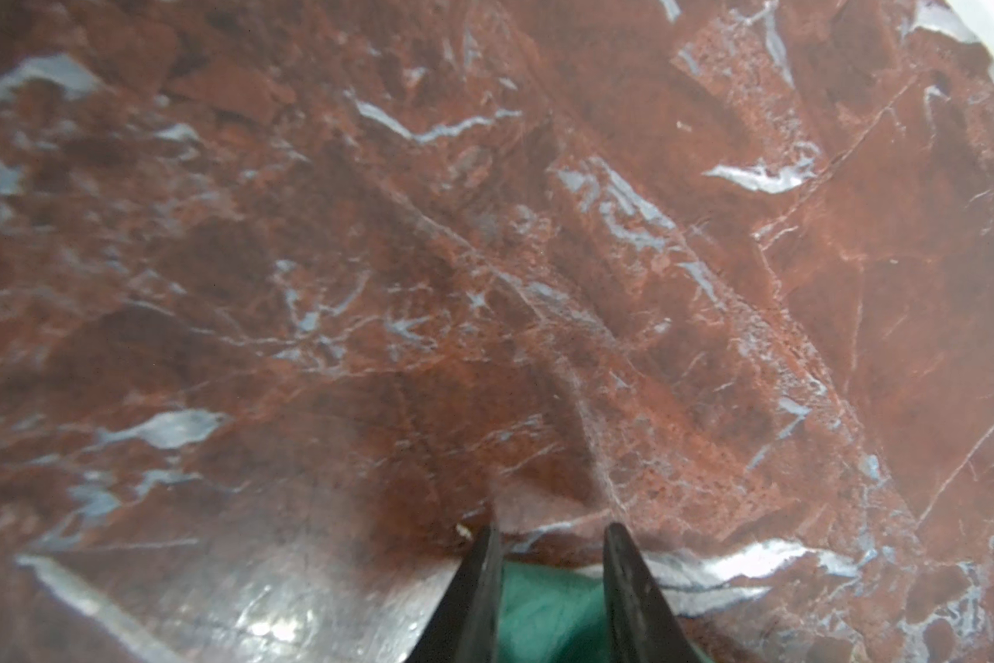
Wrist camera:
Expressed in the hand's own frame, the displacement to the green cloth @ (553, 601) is 0.0 in to the right, 0.6 in down and 0.0 in back.
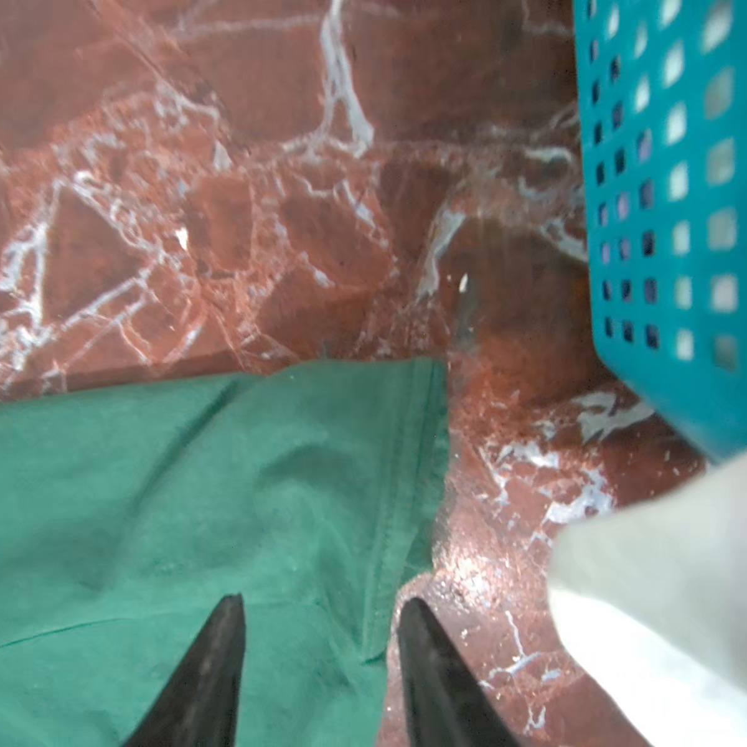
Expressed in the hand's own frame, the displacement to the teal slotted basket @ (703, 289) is 2.9 in to the right, 2.6 in up and 0.6 in forward.
